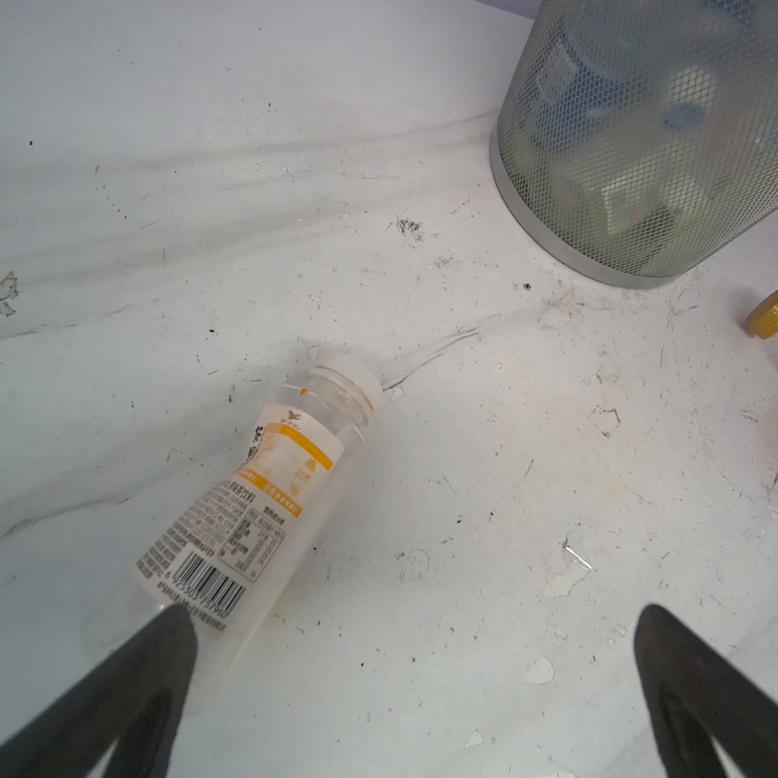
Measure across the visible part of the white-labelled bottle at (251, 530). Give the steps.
Actual size: about 4.7 cm
Opposite edges: (205, 493), (297, 567)
Size in pixels = sqrt((297 - 205)^2 + (567 - 493)^2) = 118 px
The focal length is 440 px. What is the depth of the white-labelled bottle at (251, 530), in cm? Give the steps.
Depth = focal length * actual size / size in pixels = 440 * 4.7 / 118 = 17.5 cm
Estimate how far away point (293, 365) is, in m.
0.263
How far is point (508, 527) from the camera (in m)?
0.259
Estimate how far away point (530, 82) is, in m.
0.307
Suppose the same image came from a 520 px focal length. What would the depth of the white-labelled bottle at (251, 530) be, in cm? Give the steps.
Depth = focal length * actual size / size in pixels = 520 * 4.7 / 118 = 20.7 cm
